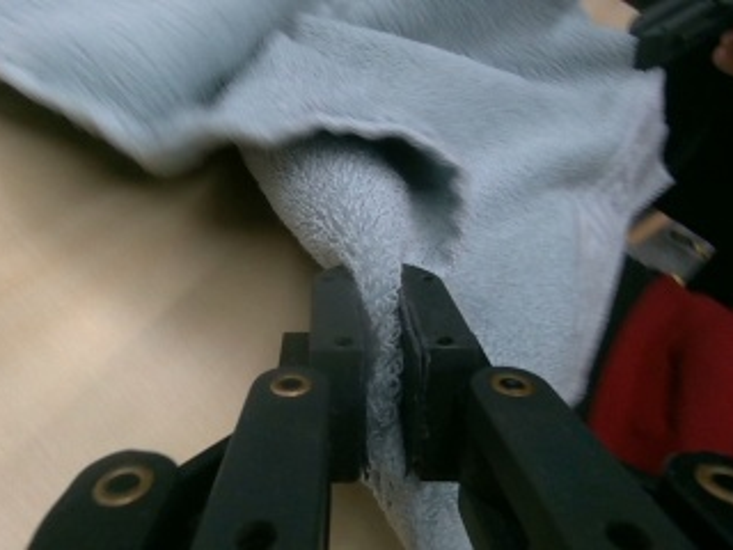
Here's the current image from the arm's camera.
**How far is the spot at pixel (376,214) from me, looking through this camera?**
Looks like 5.1 in.

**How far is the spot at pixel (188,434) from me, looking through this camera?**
Looks like 5.2 in.

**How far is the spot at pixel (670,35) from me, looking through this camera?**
Looks like 11.2 in.

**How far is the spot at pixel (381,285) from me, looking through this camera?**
Looks like 4.5 in.

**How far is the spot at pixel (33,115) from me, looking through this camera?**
Looks like 6.7 in.

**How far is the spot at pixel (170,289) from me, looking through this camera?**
Looks like 6.2 in.

